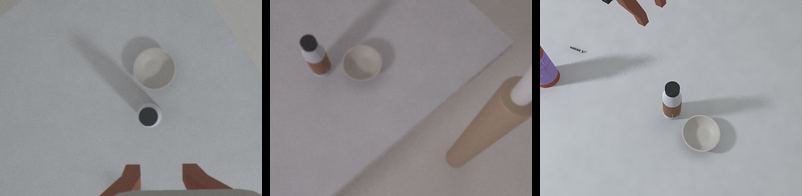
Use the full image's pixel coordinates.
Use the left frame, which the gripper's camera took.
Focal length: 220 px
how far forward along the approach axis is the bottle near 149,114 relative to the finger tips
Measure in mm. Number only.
200

